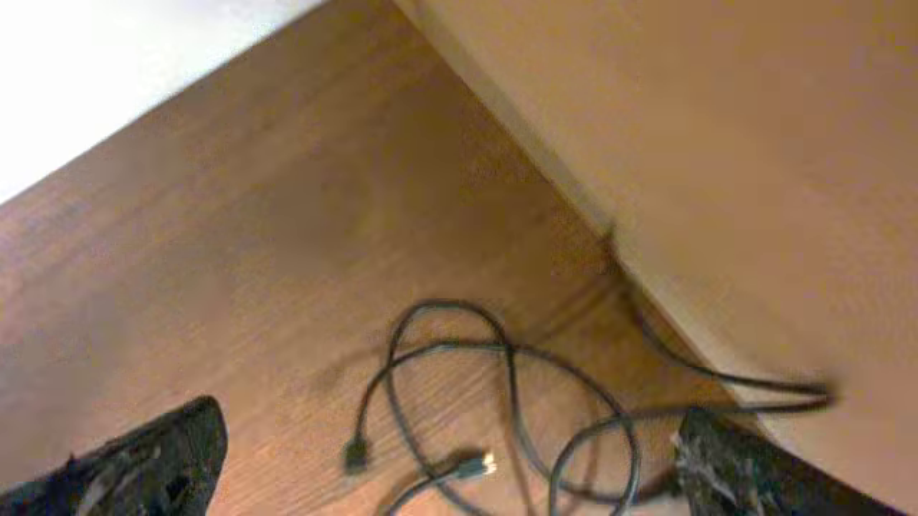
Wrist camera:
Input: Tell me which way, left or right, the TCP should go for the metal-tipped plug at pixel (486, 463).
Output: right
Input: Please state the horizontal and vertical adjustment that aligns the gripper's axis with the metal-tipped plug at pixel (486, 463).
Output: 0.022 m to the right / 0.204 m down
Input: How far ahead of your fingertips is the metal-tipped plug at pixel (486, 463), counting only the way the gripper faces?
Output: 0.172 m
